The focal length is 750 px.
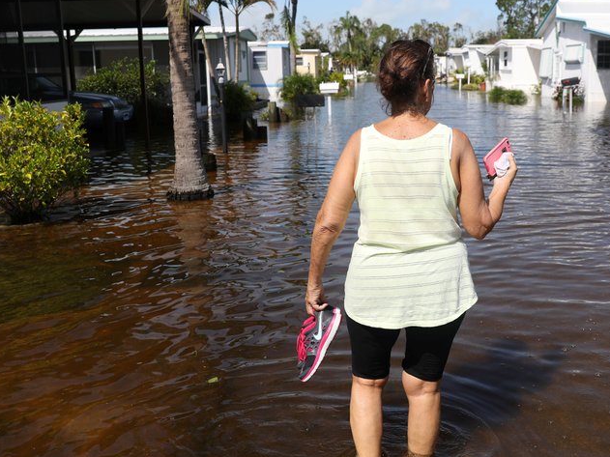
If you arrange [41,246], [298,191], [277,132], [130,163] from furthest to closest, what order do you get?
1. [277,132]
2. [130,163]
3. [298,191]
4. [41,246]

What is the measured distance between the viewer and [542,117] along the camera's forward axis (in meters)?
27.4

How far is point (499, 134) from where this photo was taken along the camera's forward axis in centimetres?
2187

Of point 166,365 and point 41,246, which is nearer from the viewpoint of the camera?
point 166,365

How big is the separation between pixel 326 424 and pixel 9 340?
2.85 metres

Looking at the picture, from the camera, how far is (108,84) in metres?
25.1

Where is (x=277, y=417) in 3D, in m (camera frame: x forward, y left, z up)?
(4.55, 0.16, -1.13)

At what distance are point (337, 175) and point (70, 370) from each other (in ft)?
9.80

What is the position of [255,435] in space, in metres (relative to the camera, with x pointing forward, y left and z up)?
(4.34, 0.28, -1.18)

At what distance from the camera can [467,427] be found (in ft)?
14.1

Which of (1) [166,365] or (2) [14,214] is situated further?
(2) [14,214]

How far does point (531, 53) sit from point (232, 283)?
42.8 metres

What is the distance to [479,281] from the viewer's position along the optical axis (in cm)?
704

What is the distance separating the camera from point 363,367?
3.39 metres

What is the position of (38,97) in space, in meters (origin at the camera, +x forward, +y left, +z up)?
(15.41, 5.34, 2.64)

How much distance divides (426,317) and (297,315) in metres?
3.13

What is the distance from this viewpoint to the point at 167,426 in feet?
14.7

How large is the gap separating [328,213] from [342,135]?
19.4m

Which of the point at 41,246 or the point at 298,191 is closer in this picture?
the point at 41,246

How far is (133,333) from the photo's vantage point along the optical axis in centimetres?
599

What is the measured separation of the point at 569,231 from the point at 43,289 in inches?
235

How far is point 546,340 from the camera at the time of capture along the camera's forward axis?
18.2 feet

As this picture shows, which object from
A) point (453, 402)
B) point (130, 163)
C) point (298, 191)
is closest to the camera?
point (453, 402)
